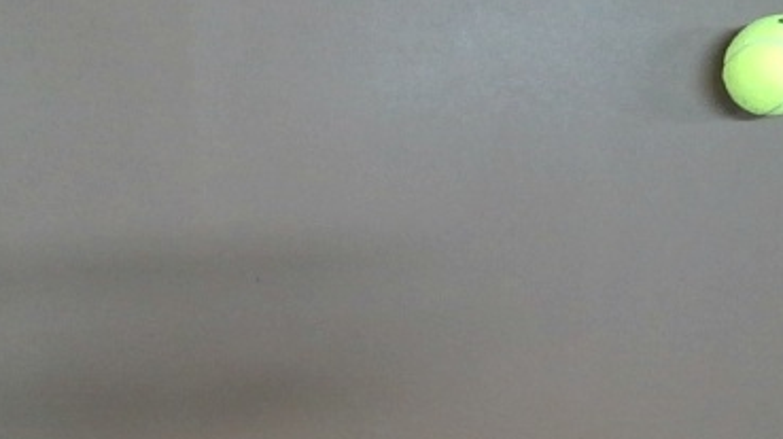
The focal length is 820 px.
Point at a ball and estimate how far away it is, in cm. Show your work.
Pixel: (777, 62)
Opposite edges: (777, 15), (777, 113)
Size in the image = 113 - 15 = 98 px
True size: about 6.4 cm
Depth = focal length * true size / size in the image = 820 * 6.4 / 98 = 53.6 cm
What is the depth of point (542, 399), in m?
0.660
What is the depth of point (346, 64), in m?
0.601
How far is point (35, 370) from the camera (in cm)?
66.3
